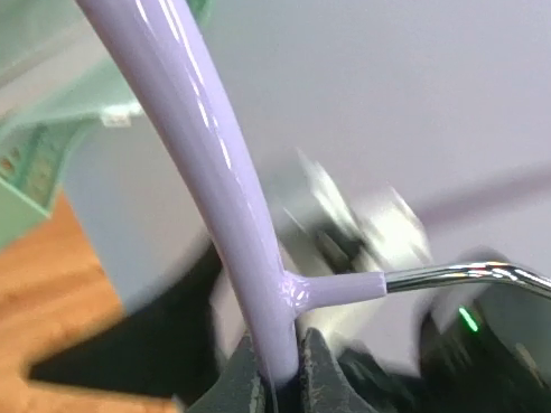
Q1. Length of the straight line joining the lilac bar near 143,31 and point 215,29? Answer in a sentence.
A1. The distance is about 75.1 centimeters.

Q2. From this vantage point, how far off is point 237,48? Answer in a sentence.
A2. I'd estimate 80.2 centimeters.

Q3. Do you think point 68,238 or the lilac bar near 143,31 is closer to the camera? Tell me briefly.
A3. Should be the lilac bar near 143,31.

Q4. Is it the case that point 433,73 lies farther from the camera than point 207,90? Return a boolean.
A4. True

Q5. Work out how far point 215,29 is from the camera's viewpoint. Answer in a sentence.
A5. Its depth is about 80.9 centimeters.

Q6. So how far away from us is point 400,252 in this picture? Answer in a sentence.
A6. It's about 27.1 centimeters away.

